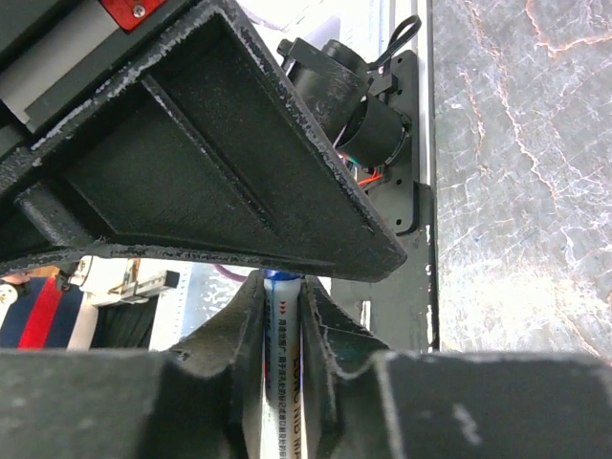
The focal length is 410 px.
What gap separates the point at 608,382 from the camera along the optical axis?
34mm

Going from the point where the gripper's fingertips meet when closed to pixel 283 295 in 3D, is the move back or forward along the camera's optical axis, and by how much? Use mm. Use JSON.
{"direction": "back", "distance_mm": 31}

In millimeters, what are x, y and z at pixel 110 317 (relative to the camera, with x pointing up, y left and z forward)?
(-215, 476, 980)

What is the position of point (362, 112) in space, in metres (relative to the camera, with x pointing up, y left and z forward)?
(0.101, -0.049, 0.360)

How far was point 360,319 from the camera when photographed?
384mm

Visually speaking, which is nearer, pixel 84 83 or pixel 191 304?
pixel 84 83

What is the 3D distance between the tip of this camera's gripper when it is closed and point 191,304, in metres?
0.548

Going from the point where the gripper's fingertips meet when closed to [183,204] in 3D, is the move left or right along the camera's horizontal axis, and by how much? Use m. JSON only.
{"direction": "left", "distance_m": 0.023}

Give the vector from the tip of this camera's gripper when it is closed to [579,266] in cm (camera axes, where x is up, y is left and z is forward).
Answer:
(-0.6, -18.0, 11.7)

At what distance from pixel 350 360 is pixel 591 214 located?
0.266m

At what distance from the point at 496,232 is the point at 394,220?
91 millimetres

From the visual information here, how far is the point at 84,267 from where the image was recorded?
893 mm

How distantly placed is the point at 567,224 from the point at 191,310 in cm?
53.2

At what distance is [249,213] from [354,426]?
0.065 m

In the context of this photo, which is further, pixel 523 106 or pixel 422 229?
pixel 422 229

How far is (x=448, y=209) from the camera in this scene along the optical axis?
0.352 m

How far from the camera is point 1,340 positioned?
0.817 metres

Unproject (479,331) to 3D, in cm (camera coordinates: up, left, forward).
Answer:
(-7.4, -12.5, 30.3)

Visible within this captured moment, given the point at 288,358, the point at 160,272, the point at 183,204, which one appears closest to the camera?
the point at 183,204

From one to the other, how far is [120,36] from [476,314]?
0.972 ft

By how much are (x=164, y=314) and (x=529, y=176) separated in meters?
0.620

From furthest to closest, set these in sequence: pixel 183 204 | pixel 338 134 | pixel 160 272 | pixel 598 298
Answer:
pixel 160 272 → pixel 338 134 → pixel 598 298 → pixel 183 204

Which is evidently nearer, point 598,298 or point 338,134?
point 598,298

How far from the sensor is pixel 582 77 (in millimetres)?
298

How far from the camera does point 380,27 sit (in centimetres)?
48.6

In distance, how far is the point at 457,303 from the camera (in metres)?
0.321

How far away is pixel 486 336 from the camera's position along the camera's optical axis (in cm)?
29.8
